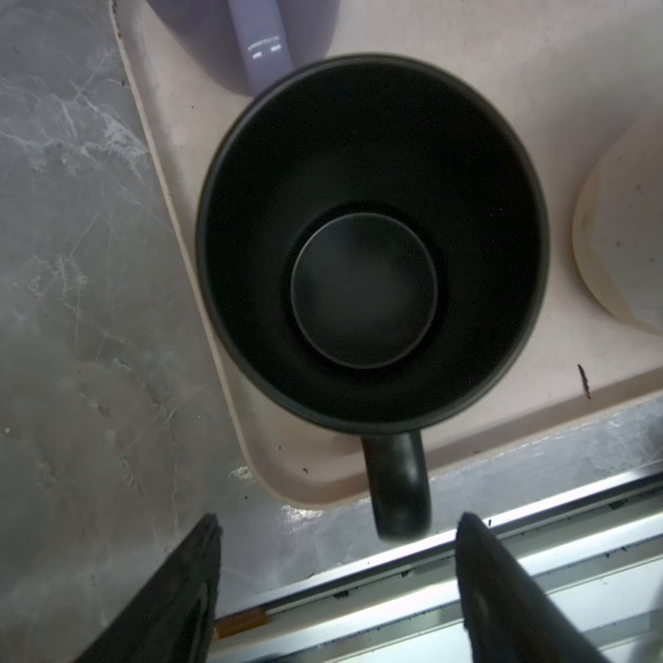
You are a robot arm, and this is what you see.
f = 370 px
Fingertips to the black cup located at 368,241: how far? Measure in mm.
approx 116 mm
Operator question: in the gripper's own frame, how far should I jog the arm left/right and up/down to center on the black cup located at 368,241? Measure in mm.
right: 15 mm / up: 43 mm
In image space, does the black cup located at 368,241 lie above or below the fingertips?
above
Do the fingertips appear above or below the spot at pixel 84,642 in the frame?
above
